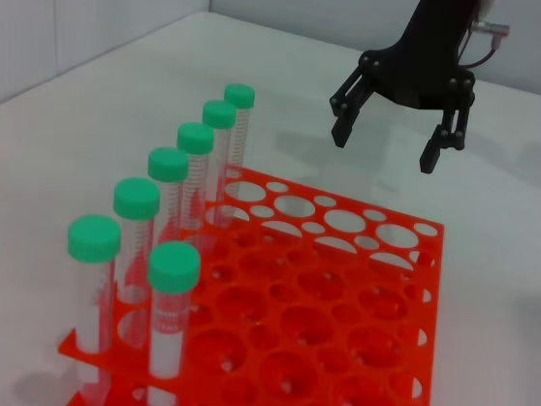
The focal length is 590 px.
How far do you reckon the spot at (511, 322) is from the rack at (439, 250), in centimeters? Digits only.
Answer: 9
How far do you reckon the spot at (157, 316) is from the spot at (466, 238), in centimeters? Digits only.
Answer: 34
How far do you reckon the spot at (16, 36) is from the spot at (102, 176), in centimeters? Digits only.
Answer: 18
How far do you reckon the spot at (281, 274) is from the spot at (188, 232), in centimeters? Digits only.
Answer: 6
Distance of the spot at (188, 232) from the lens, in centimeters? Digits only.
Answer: 36
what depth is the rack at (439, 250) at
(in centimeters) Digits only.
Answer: 38
